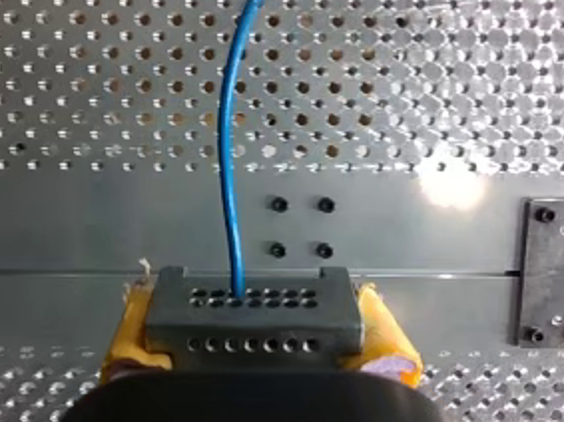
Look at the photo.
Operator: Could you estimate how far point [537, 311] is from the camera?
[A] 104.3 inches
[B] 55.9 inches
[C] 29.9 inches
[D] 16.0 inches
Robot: D
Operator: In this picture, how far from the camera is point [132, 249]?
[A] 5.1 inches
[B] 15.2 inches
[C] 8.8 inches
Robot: B
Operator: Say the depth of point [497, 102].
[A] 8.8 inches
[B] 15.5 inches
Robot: B
